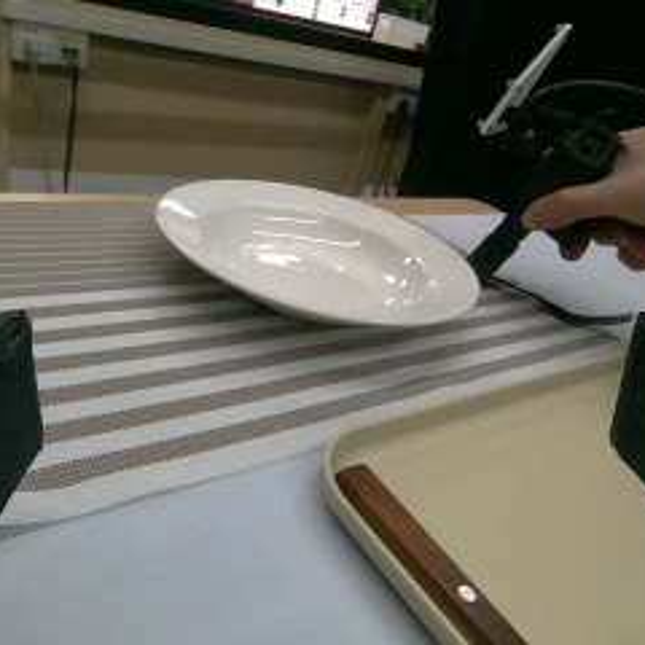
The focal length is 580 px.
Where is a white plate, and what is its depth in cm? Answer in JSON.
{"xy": [323, 256], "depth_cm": 43.2}
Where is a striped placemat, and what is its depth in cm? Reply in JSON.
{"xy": [197, 385], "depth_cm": 27.5}
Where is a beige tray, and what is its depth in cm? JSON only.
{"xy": [584, 560], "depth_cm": 22.8}
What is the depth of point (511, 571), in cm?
21.6
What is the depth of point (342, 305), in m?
0.378
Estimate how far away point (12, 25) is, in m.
1.326
